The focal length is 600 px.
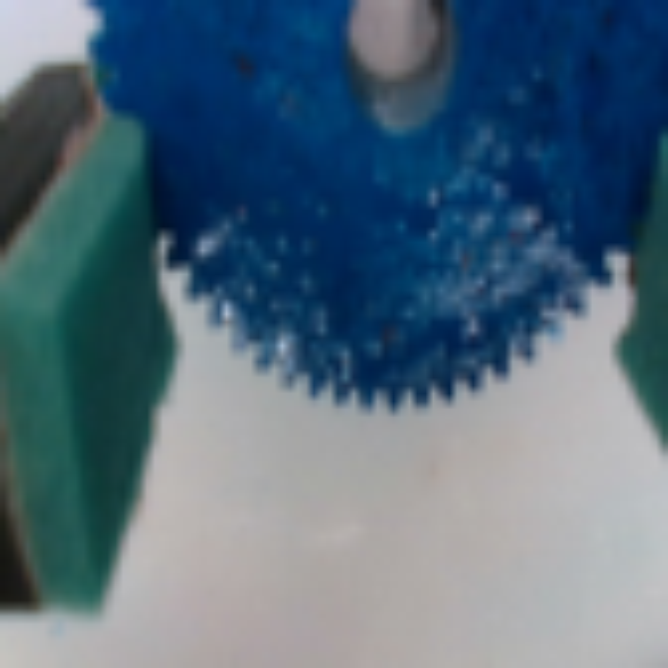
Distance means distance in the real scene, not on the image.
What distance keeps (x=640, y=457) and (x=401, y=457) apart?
13.3 cm

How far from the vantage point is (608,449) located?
0.299 metres

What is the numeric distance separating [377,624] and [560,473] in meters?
0.139

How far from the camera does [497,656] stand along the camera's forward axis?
347 mm

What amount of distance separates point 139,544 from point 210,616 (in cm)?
6.3

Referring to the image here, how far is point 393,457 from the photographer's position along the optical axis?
11.63 inches

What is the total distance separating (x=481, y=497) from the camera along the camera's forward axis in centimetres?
30.5

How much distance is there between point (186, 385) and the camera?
0.277 meters

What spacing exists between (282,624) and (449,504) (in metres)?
0.124

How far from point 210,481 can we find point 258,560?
2.21 inches

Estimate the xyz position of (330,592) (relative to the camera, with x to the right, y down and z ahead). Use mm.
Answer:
(-4, 145, 324)

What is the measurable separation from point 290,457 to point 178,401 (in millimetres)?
61

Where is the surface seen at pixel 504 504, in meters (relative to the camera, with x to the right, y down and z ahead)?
(0.089, 0.091, 0.308)

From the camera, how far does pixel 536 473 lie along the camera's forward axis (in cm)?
30.1

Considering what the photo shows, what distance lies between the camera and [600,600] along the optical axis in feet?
1.104

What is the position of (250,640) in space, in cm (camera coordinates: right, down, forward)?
(-5.2, 18.2, 33.4)

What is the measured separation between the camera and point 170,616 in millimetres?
324

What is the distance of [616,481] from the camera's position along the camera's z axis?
30.7cm
